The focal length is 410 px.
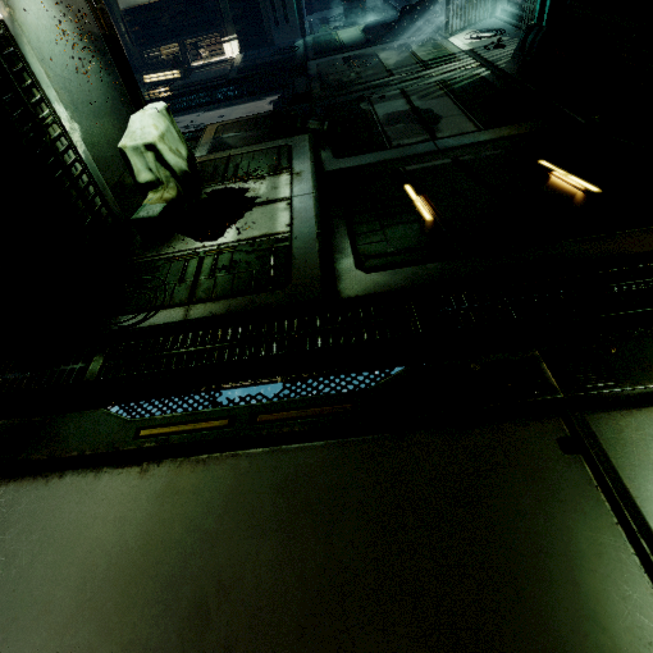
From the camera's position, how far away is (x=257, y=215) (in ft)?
14.0

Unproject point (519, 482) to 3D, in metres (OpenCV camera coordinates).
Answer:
(0.92, 0.74, 2.12)

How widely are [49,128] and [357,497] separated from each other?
393 cm

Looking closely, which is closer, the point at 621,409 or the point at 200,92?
the point at 621,409

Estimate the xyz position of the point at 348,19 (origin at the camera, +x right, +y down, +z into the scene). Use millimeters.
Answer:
(763, -11044, 14085)

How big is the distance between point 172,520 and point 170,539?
0.31 ft

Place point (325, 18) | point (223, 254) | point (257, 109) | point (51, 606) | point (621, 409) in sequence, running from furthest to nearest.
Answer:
point (325, 18) > point (257, 109) > point (223, 254) > point (621, 409) > point (51, 606)

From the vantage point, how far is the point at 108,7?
12.3m

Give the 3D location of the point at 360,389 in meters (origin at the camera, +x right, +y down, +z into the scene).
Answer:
(0.19, 0.38, 2.55)

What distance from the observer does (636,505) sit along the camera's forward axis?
199cm

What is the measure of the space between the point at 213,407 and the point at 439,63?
9.43 metres

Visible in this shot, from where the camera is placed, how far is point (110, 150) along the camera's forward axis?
14.3ft

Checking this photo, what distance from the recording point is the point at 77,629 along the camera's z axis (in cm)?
192

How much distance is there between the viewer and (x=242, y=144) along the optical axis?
24.6 feet

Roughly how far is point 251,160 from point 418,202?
2333 mm

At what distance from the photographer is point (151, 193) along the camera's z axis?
431 cm

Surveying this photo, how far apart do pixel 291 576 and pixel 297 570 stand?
1.5 inches

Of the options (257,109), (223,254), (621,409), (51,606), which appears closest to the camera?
(51,606)

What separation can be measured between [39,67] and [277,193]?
2.45 m

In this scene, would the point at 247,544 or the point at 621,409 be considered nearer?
the point at 247,544

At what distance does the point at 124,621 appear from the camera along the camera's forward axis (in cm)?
192

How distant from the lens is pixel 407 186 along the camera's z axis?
16.4 ft

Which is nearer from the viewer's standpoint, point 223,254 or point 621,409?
point 621,409
